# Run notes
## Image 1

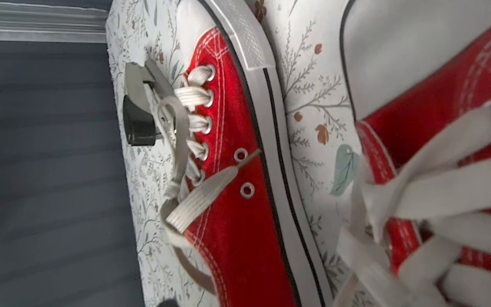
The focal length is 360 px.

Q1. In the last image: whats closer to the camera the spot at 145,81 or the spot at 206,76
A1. spot at 206,76

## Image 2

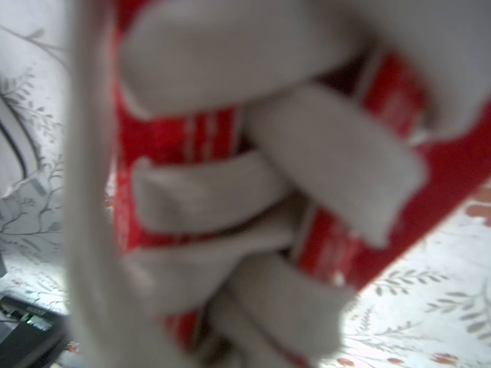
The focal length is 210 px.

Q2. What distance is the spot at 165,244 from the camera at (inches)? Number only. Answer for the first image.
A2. 21

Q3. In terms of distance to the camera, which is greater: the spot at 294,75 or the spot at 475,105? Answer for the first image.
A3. spot at 294,75

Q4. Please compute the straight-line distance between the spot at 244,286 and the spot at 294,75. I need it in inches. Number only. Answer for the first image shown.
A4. 5

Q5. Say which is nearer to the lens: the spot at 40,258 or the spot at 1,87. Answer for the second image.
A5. spot at 1,87

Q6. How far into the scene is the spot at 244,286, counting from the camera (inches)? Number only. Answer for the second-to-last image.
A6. 8

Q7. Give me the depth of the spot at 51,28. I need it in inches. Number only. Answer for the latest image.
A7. 3

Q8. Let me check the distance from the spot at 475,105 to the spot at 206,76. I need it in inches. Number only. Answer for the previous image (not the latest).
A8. 6

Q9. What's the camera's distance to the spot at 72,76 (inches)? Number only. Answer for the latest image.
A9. 3

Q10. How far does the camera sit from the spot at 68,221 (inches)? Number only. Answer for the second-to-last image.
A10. 27

